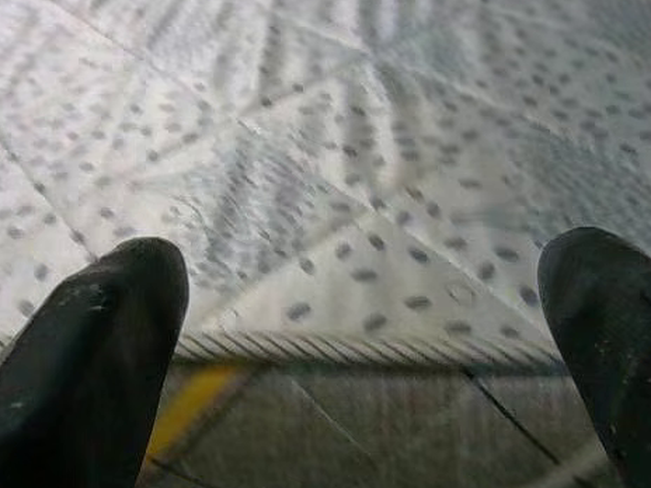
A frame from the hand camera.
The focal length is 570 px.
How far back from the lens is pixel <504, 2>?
about 37.5 cm

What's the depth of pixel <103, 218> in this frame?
about 24.9 cm

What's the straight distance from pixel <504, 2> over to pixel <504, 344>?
about 27.8 cm

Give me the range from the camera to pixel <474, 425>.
about 18.6 cm

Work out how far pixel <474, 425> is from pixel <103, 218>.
about 17.4 cm

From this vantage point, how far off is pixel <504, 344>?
about 18.6 cm

